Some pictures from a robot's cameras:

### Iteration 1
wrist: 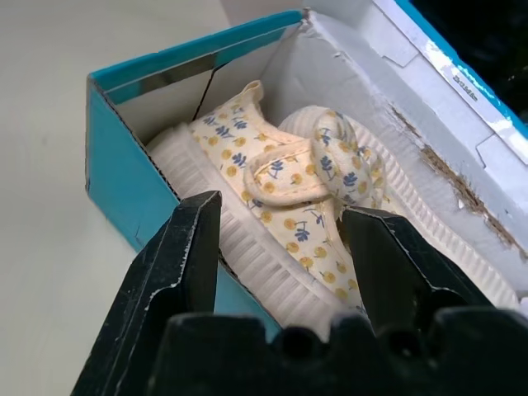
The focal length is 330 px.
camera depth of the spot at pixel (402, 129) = 204 millimeters
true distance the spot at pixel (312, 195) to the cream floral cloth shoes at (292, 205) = 10 millimeters

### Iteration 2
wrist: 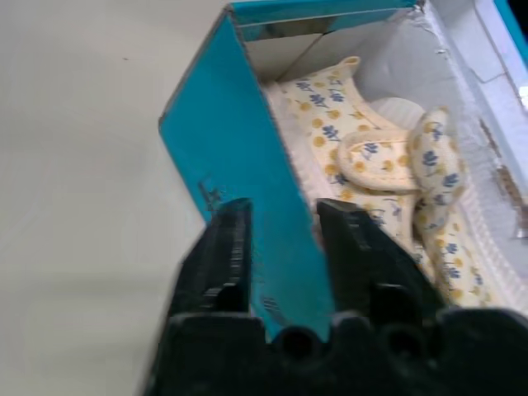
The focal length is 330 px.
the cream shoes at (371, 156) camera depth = 179 millimeters
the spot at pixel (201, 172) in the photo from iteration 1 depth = 153 millimeters

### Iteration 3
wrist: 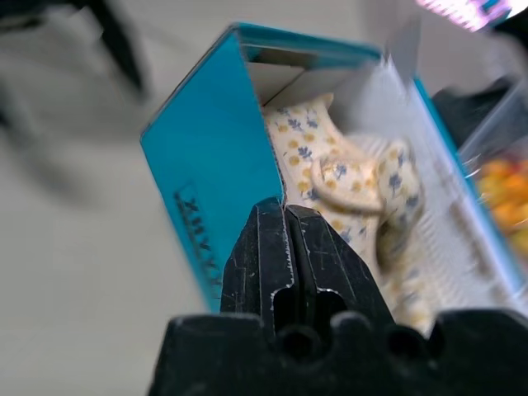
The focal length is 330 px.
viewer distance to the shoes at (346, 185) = 175 millimeters
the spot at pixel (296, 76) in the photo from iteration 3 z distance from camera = 193 millimeters
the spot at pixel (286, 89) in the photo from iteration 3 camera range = 202 millimeters

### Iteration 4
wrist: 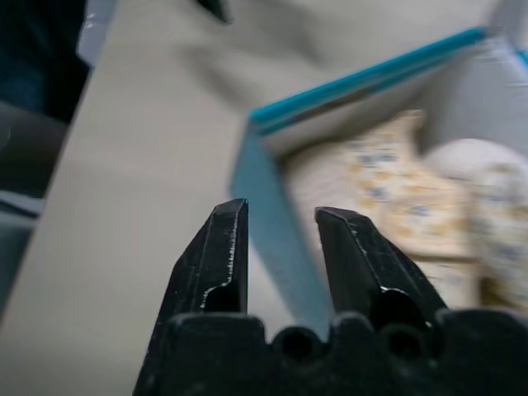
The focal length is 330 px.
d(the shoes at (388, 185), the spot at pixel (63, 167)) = 179 millimeters
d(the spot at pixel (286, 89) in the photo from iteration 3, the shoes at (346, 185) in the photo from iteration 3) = 73 millimeters
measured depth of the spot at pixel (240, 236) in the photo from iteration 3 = 76 millimeters
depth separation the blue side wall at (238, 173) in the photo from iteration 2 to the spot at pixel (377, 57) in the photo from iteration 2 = 95 millimeters
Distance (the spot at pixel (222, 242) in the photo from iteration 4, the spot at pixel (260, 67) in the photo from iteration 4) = 190 millimeters
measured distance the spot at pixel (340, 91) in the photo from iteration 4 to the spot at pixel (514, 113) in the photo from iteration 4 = 82 millimeters
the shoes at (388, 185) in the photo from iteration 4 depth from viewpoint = 162 millimeters
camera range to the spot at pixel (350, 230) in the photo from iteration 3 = 176 millimeters
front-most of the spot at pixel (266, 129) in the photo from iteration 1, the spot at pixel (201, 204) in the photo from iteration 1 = The spot at pixel (201, 204) in the photo from iteration 1
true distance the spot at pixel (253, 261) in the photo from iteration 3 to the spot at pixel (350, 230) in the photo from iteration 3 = 120 millimeters
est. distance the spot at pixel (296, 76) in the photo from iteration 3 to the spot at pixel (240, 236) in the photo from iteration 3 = 145 millimeters
